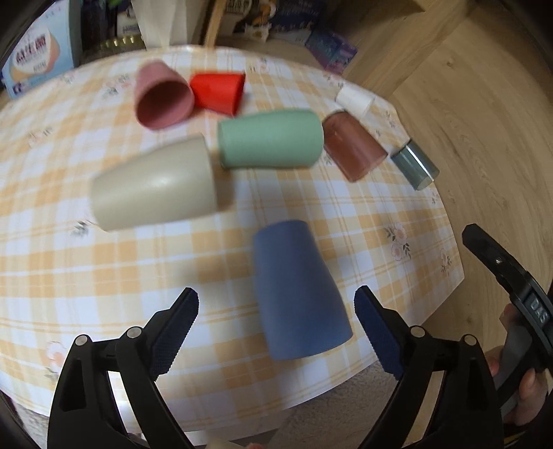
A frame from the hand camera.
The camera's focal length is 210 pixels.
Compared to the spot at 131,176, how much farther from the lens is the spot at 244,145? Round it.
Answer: Roughly 0.06 m.
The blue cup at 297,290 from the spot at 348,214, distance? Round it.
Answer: Roughly 0.16 m.
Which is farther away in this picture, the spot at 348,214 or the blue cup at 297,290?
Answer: The spot at 348,214.
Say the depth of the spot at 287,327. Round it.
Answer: Roughly 0.14 m.
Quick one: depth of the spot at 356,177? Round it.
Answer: Roughly 0.28 m.
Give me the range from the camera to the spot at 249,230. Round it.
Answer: Roughly 0.21 m.
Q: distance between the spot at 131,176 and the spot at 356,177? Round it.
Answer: Roughly 0.27 m.
